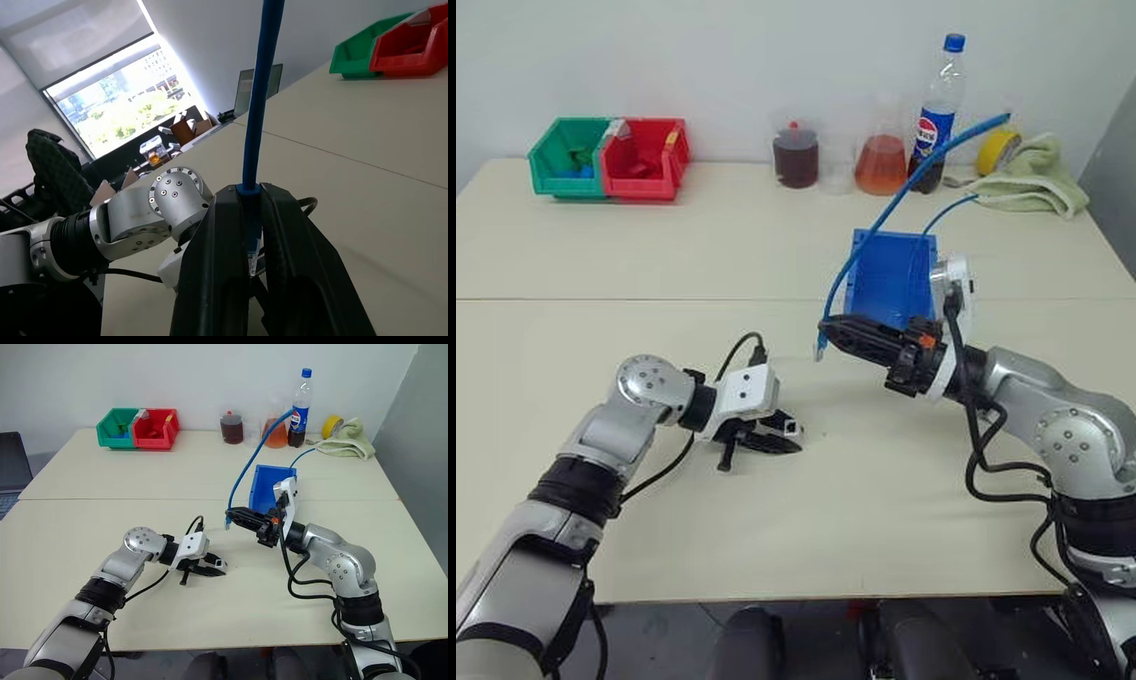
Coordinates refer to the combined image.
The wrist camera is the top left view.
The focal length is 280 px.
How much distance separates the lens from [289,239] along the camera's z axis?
6.5 cm

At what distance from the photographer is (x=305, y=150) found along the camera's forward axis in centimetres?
45.3

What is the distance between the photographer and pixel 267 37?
0.214 ft

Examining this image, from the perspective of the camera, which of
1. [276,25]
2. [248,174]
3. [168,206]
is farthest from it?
[168,206]

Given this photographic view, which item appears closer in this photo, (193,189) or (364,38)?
(193,189)

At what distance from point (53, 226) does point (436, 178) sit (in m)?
0.389

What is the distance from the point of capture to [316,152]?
0.434 m

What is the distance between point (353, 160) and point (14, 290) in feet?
1.313

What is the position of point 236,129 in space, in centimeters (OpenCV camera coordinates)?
(3.9, -9.8, 71.7)

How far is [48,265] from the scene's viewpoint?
243 mm

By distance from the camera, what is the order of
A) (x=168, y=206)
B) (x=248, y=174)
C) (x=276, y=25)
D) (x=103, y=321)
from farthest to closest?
(x=103, y=321), (x=168, y=206), (x=248, y=174), (x=276, y=25)

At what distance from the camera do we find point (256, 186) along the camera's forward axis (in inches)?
3.68

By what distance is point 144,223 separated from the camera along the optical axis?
0.243m

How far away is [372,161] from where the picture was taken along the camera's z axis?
13.92 inches

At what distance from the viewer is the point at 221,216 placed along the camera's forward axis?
72 millimetres

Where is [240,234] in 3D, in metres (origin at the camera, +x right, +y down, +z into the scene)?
(0.005, 0.016, 0.066)

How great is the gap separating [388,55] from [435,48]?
0.297 feet

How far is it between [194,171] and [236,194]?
0.641 feet

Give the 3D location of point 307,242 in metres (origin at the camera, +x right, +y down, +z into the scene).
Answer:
(0.021, 0.018, 0.066)

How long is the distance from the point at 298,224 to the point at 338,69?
0.662 m

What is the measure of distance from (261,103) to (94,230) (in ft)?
0.723

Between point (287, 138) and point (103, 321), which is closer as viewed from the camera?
point (103, 321)

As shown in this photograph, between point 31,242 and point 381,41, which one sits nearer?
point 31,242
